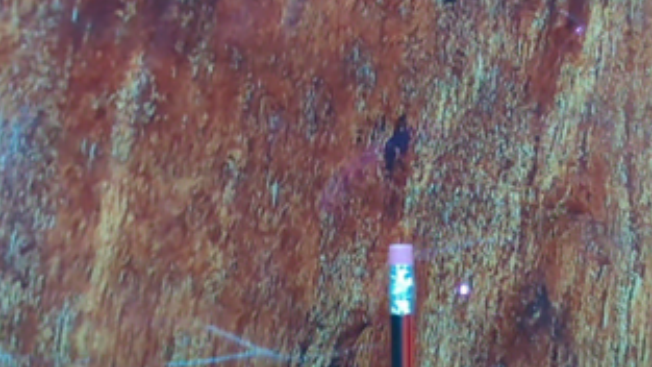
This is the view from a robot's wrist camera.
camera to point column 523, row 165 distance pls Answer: 309 mm
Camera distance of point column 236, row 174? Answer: 317 mm
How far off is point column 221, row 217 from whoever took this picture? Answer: 316 mm
